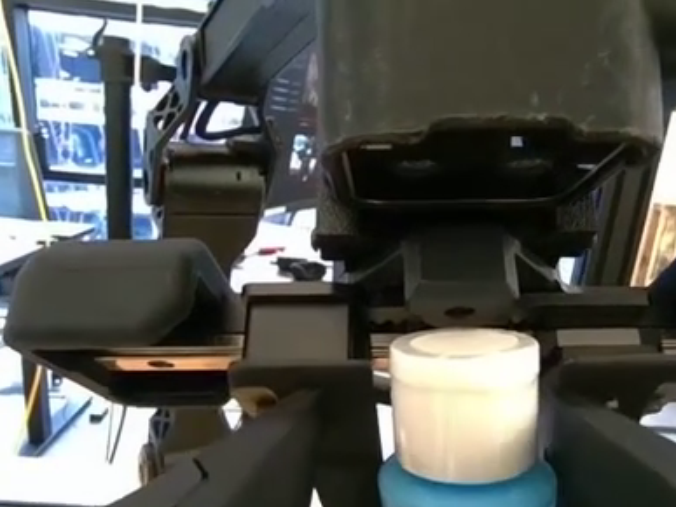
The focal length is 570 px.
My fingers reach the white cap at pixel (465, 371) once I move 0.1 inches right, 0.6 inches up and 0.6 inches back.
